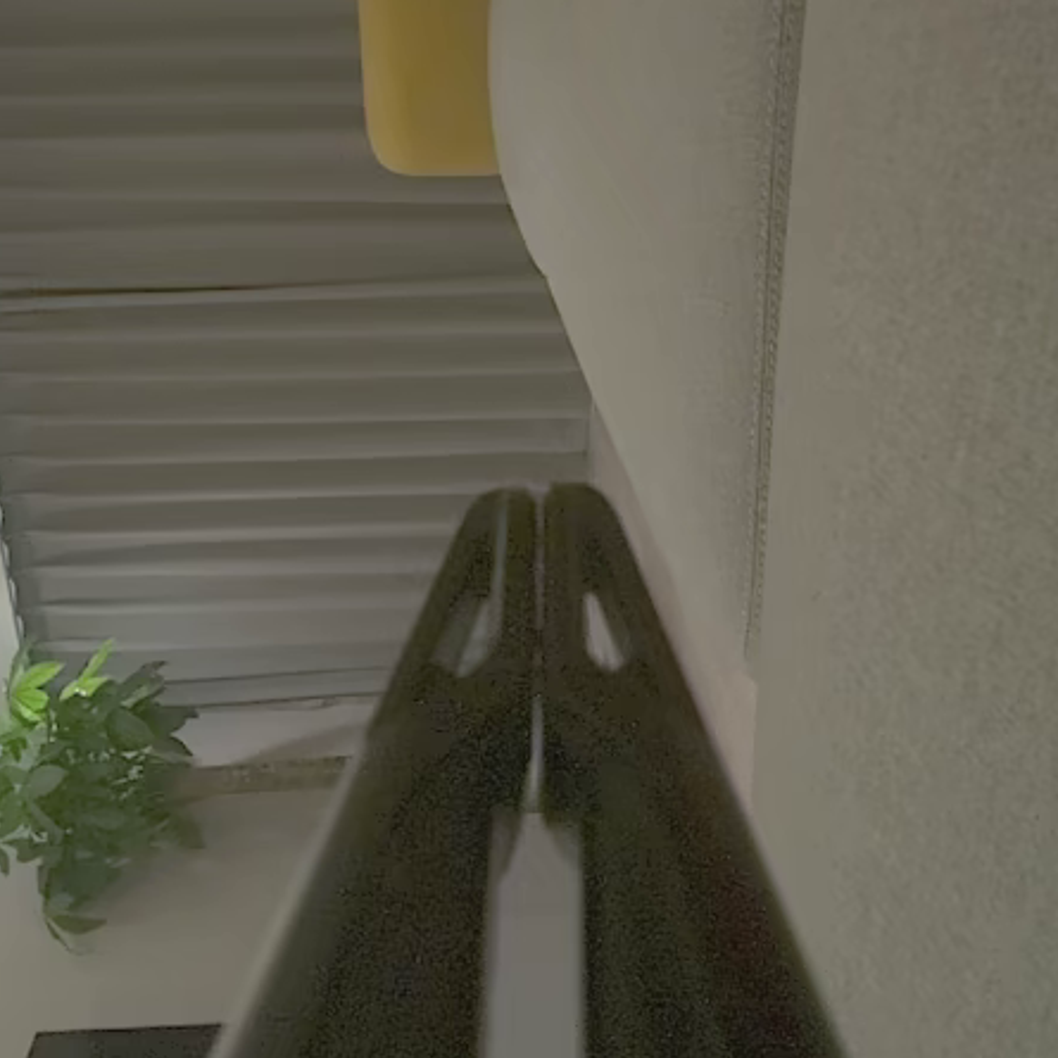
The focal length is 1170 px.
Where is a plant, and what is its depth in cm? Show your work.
Location: (77, 754)
Endpoints: (73, 680), (91, 927)
Size in pixels = sqrt((91 - 73)**2 + (927 - 680)**2) = 248 px
Real size ~ 70.8 cm
Depth = focal length * real size / size in pixels = 1170 * 70.8 / 248 = 334.0 cm
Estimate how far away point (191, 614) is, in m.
4.20
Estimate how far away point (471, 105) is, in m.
2.82
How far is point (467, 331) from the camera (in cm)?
389.1
